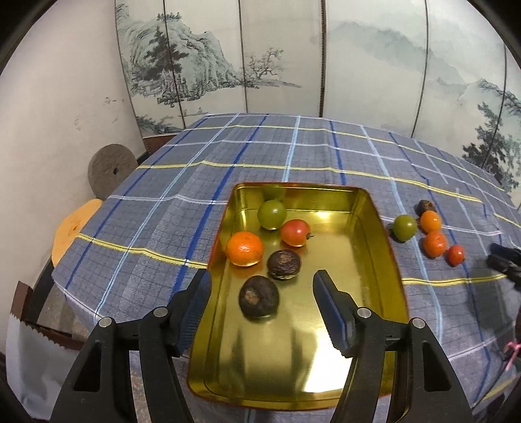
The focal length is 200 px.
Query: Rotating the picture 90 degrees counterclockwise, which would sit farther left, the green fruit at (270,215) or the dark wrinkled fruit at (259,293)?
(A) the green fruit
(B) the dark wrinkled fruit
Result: A
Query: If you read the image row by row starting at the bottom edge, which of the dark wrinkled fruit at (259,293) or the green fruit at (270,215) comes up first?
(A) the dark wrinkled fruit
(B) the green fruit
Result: A
